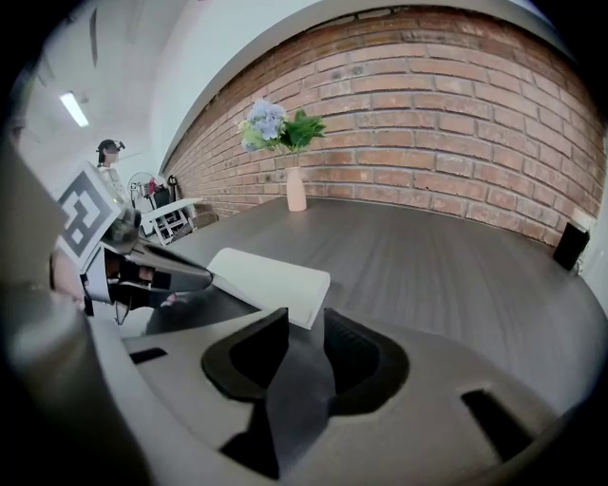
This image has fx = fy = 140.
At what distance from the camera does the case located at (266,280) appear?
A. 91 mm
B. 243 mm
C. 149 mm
C. 149 mm
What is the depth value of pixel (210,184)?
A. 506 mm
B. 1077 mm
B. 1077 mm
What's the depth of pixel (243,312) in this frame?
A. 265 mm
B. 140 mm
B. 140 mm
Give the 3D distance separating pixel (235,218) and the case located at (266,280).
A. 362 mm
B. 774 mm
A. 362 mm
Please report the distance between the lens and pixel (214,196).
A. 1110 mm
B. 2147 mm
A. 1110 mm
